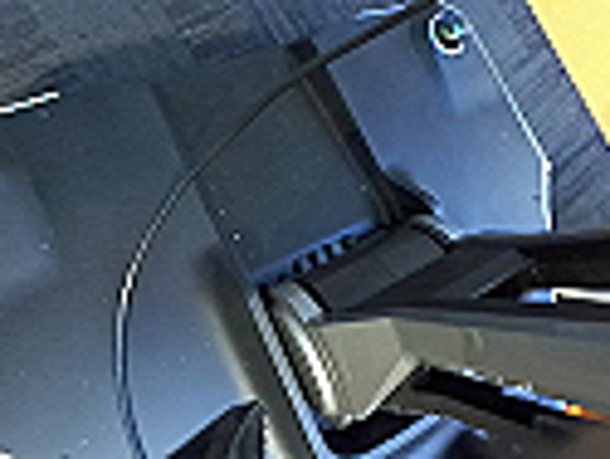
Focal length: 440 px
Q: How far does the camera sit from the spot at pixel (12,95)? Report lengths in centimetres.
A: About 62.3 cm.
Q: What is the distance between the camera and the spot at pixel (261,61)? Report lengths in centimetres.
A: About 49.2 cm.
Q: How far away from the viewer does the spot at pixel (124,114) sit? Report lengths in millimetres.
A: About 410 mm.
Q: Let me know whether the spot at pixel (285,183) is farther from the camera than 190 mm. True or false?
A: True.
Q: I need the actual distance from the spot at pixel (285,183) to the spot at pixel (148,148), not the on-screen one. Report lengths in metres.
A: About 0.136 m.
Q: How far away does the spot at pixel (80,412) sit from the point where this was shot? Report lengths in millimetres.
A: About 345 mm.
